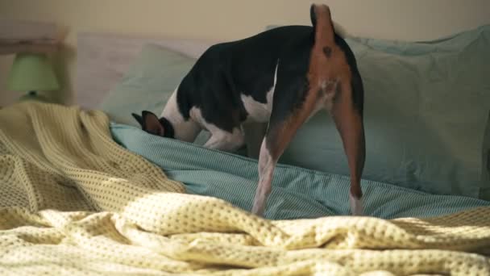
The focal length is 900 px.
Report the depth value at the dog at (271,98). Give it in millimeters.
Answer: 2195
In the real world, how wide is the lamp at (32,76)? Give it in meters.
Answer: 0.180
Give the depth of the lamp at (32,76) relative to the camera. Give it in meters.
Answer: 3.219
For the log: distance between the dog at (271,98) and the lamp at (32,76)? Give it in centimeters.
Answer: 132.0
